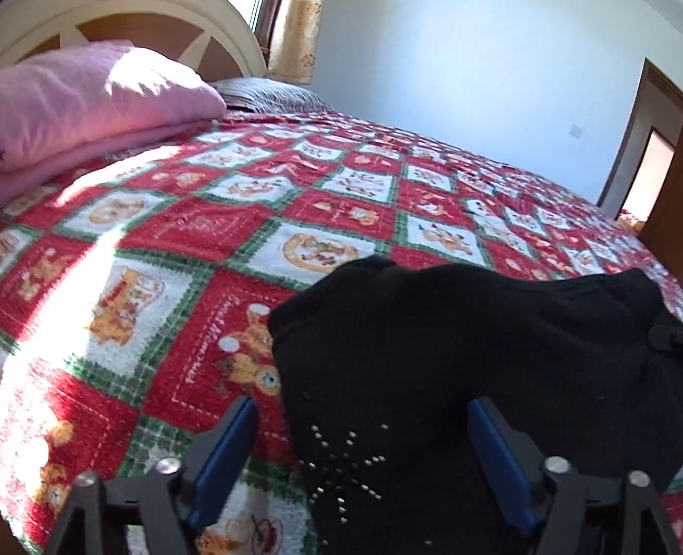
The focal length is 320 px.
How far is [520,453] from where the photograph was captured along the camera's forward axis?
64mm

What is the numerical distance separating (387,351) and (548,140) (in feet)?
8.429

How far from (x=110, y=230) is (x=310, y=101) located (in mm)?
1225

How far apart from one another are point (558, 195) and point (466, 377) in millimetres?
1203

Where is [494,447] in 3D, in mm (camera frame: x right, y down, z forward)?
(44, 48, 74)

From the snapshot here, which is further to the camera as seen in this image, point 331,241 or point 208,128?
point 208,128

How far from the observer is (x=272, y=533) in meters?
0.086

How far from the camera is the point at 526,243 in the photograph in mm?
376

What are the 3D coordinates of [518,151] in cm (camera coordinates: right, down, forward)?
(128.8, -98.7, 199.3)

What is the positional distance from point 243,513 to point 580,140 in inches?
109.28

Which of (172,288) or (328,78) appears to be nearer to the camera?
(172,288)

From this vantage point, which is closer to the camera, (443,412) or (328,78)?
(443,412)

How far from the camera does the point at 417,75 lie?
1897 mm

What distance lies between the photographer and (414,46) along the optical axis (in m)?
1.780

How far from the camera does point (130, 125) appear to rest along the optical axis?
38.5 centimetres

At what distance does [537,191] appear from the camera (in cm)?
86.3

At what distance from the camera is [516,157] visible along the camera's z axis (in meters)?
2.015
